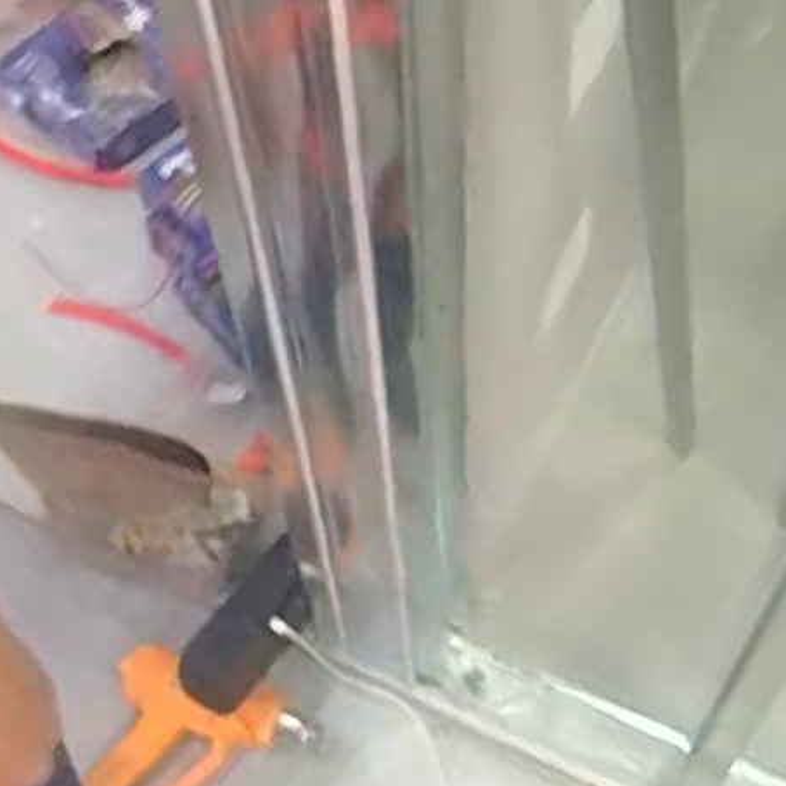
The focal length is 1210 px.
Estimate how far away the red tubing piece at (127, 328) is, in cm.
171.1
